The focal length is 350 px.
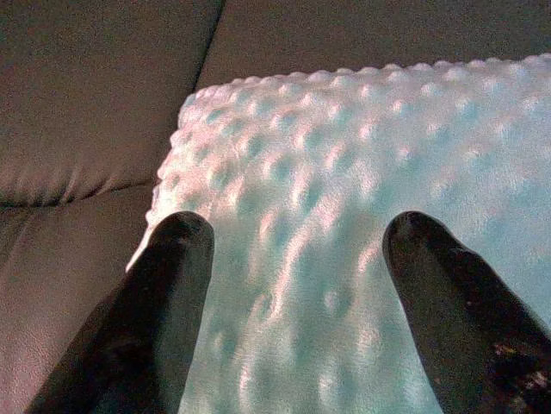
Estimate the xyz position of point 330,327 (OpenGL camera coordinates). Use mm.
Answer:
(16, -37, -108)

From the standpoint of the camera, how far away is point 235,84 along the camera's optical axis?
189 millimetres

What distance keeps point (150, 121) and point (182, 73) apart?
2.02 inches

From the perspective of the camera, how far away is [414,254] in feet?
0.292

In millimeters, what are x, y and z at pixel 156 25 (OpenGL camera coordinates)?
(-112, 164, -312)

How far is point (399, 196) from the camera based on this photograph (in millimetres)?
124

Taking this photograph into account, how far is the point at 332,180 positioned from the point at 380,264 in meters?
0.035

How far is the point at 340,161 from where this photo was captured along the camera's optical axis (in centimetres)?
13.3

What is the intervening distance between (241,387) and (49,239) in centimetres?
21.9

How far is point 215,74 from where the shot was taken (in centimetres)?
29.9

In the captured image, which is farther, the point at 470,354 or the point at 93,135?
the point at 93,135

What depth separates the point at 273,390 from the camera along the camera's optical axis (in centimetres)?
10.3

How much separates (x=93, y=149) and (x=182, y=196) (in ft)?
0.561

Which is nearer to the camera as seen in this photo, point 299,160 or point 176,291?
point 176,291

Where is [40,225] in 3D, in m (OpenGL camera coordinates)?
(-0.181, -0.013, -0.261)

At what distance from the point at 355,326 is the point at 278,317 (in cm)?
2.4

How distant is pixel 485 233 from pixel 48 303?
0.260 m

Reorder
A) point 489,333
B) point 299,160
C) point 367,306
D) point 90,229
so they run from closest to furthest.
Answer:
point 489,333 → point 367,306 → point 299,160 → point 90,229

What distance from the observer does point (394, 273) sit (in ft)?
0.335

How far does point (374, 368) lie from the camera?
101mm

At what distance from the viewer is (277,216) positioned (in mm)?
125

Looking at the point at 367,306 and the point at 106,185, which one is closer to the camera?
the point at 367,306

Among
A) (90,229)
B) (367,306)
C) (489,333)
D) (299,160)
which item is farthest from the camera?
(90,229)
